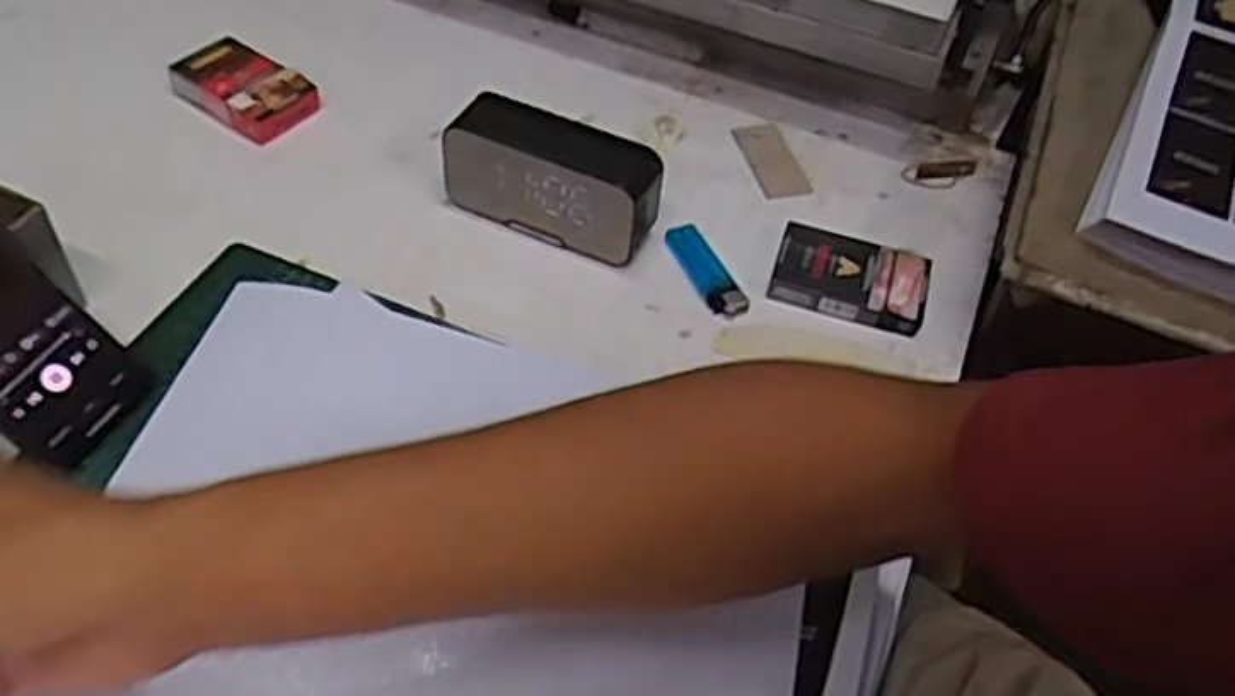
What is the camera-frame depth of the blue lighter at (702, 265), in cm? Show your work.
Opposite edges: (675, 227), (737, 316)
Real span across the view: about 7.2 cm
Span in the image = sqrt((737 - 675)^2 + (316 - 227)^2) = 108 px
Focal length: about 1040 px
Distance = focal length * real span / span in the image = 1040 * 7.2 / 108 = 69.3 cm
